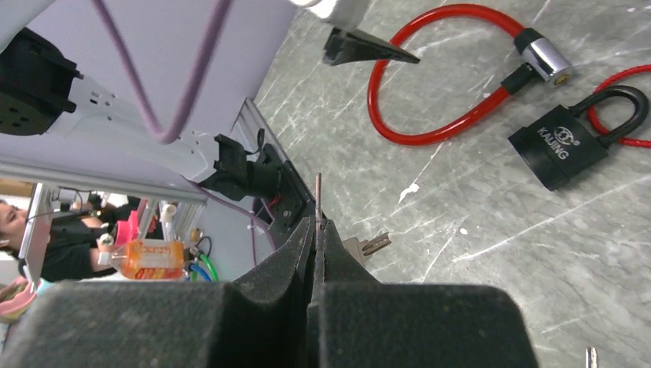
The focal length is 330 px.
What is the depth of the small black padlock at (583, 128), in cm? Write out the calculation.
Physical span ≈ 4.7 cm
Opposite edges: (570, 107), (603, 158)
Span in the image = √((603 - 570)² + (158 - 107)²) = 61 px
Distance = focal length × physical span / span in the image = 330 × 4.7 / 61 = 25.4 cm
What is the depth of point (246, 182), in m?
0.55
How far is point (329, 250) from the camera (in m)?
0.10
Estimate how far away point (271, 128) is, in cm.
69.6
